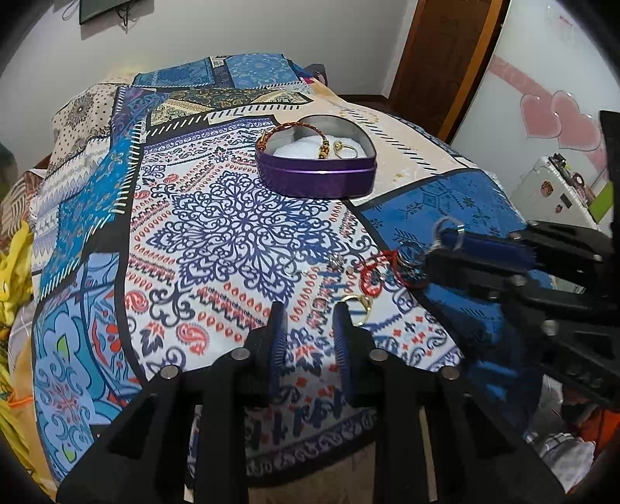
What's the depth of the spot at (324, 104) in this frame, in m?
approximately 0.299 meters
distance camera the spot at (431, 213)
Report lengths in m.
approximately 0.176 meters
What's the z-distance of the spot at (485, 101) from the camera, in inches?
approximately 28.1 inches
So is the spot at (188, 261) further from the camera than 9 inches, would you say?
no
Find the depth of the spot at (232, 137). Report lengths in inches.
approximately 9.3 inches
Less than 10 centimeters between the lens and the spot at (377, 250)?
no
